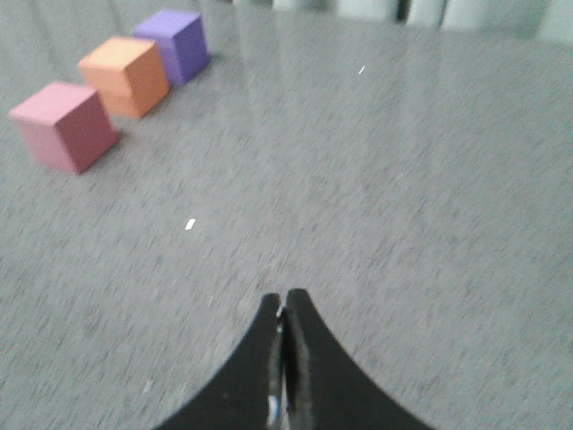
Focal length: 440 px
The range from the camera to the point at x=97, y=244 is 36.6 cm.
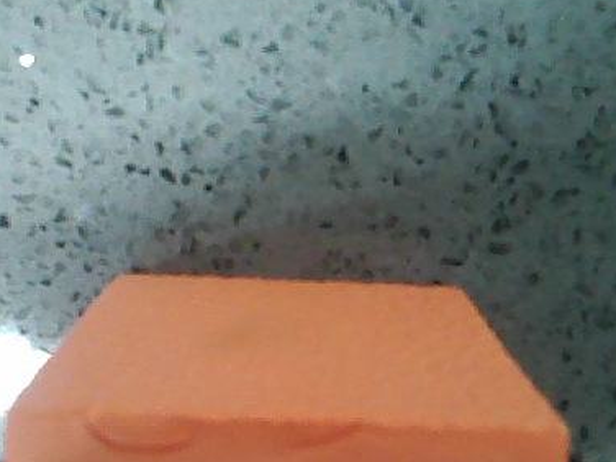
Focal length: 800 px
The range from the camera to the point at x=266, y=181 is 14.1 cm.
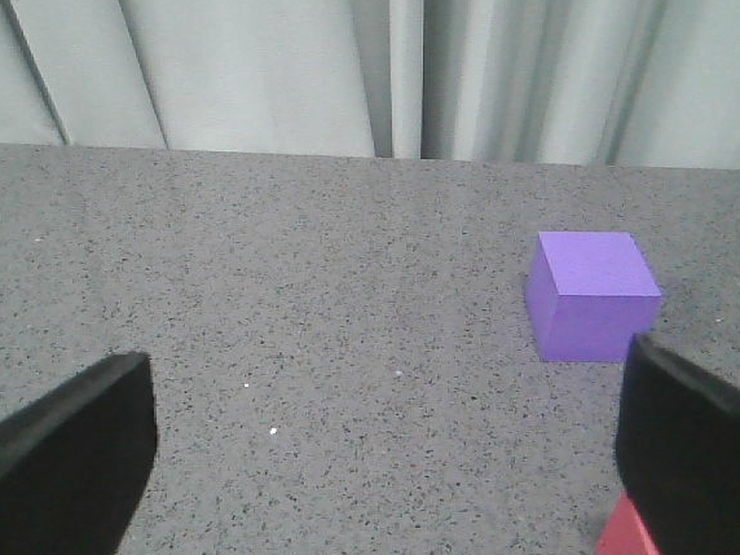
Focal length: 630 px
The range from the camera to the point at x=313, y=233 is 50.9 cm.
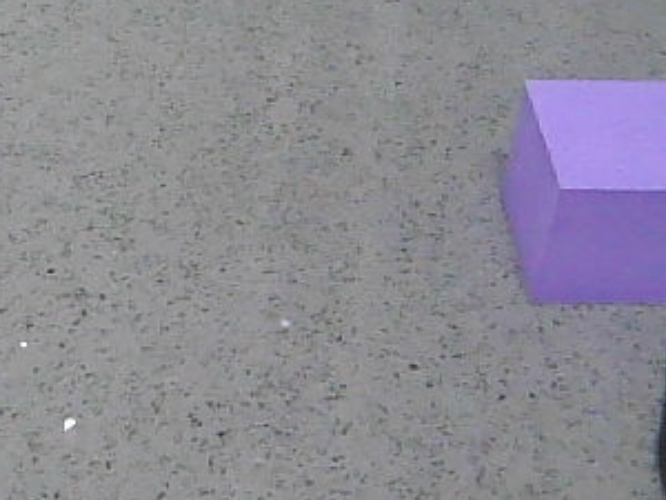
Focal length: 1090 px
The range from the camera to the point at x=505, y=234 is 44.6 cm.
